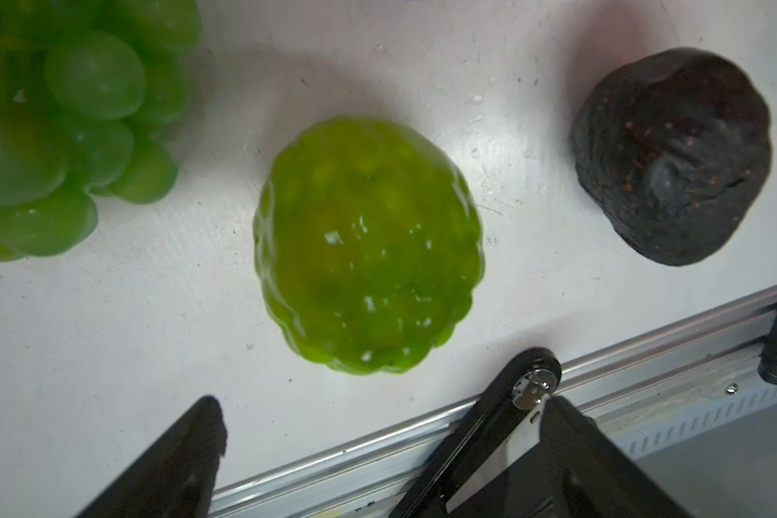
Input: Scanning this image right to left, as in Arabic, would you reach the black avocado seen at 672,153 after or before the centre?
Output: Before
Input: Relative to the black avocado seen at 672,153, which way, left or right in the camera view, is the gripper's sideways misalignment?
Output: Left
Input: Scanning this photo from top to bottom, which do you reach first, the black avocado seen at 672,153 or the lime-green ball seen at 369,248?
Output: The black avocado
